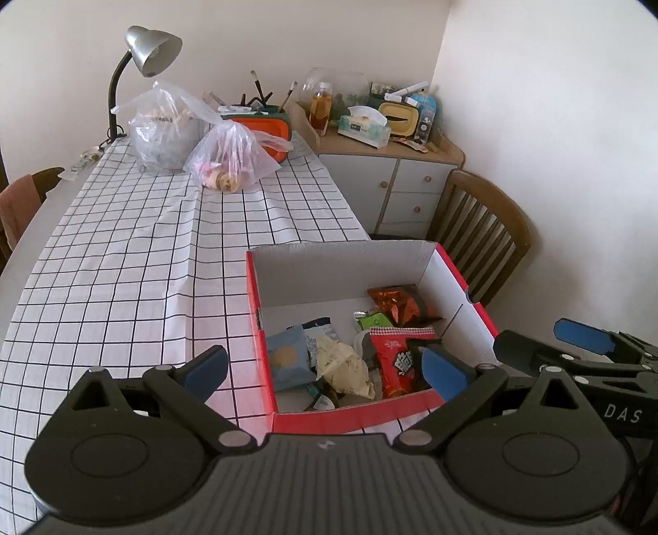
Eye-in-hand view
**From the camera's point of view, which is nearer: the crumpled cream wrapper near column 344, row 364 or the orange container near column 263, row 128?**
crumpled cream wrapper

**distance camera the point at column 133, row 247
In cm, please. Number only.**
48.1

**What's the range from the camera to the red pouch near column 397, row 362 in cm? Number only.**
34.2

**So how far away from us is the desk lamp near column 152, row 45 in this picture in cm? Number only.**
51.4

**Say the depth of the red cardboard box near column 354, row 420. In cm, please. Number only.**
28.4

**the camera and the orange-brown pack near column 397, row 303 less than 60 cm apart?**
Yes

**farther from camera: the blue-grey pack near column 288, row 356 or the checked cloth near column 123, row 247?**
checked cloth

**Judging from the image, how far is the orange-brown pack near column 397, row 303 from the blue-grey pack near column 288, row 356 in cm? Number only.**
17.7

